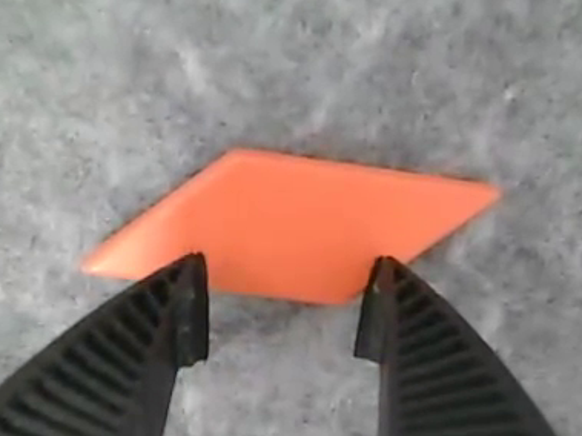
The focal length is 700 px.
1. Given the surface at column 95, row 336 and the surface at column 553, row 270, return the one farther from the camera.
surface at column 553, row 270
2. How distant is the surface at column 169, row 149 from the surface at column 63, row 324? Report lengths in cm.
4.0
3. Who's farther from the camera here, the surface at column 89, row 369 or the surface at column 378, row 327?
surface at column 378, row 327
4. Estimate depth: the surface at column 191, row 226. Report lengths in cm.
12.5
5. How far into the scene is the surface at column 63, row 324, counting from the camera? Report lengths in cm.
13.4
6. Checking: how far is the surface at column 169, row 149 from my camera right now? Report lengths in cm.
12.7
